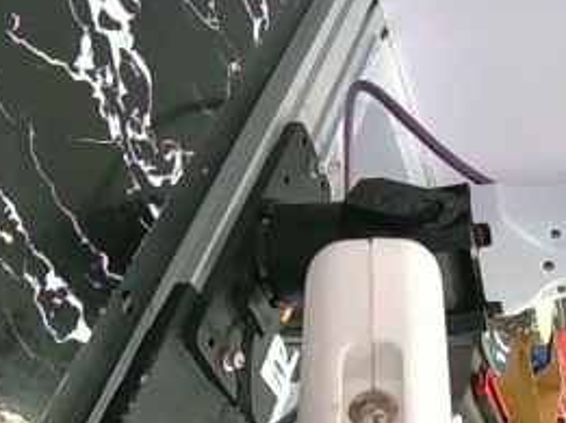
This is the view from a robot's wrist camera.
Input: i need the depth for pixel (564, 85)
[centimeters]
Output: 76.3 cm, roughly.
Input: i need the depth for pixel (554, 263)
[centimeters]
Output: 44.6 cm, roughly.
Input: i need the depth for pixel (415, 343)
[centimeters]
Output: 9.1 cm, roughly.
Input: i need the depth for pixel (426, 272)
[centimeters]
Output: 10.0 cm, roughly.
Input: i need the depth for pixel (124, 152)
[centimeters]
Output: 44.7 cm, roughly.
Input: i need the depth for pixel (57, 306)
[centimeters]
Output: 39.4 cm, roughly.
